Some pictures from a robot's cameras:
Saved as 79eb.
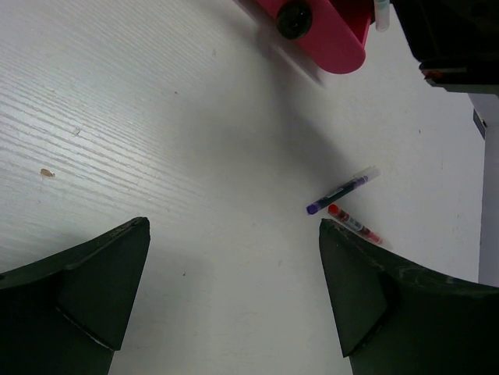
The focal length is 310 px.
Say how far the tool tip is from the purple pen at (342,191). 234 mm
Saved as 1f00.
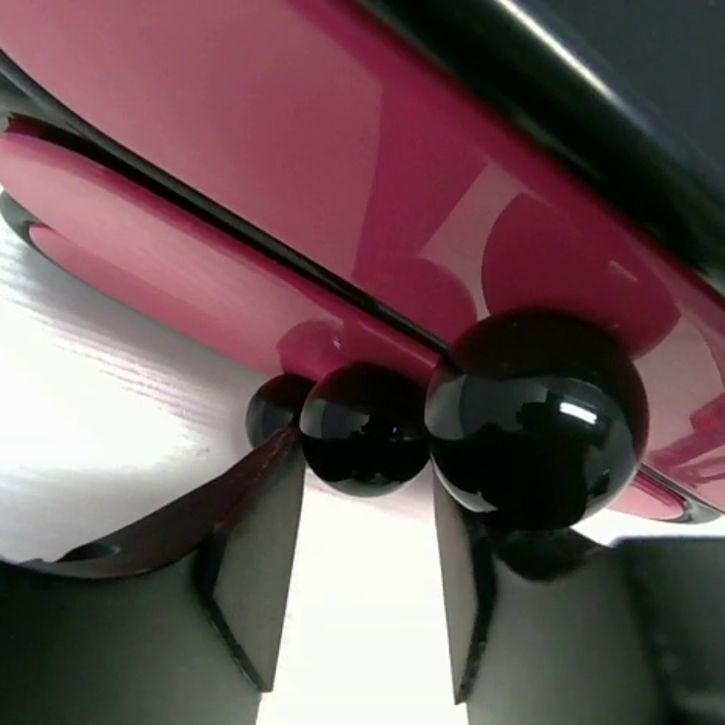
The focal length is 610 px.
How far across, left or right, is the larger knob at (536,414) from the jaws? right: 26 mm
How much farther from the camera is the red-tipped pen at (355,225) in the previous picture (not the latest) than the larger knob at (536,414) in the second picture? 283 mm
